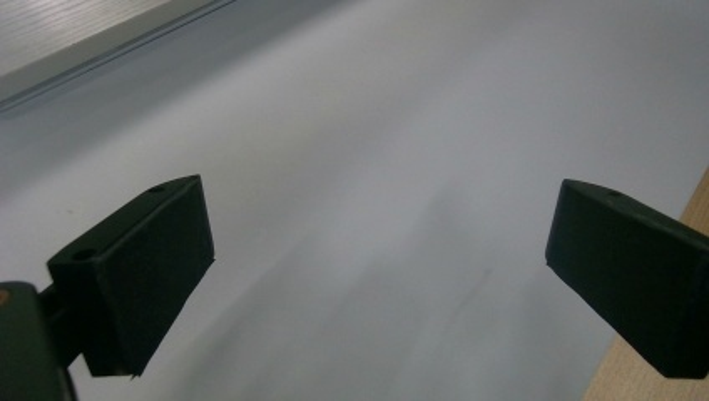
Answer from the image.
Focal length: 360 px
Q: How much distance separates the camera from the spot at (589, 251), in cm?
A: 8.2 cm
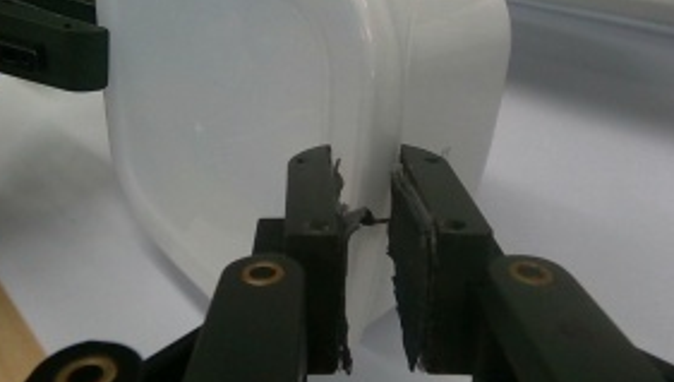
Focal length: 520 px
Q: How much distance separates the camera from the spot at (291, 236), in cm?
A: 7.6 cm
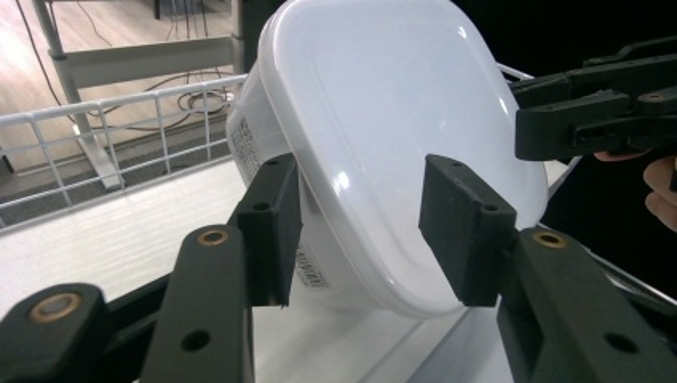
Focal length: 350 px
Q: How much distance separates the camera from the spot at (631, 337), in cm?
A: 5.0 cm
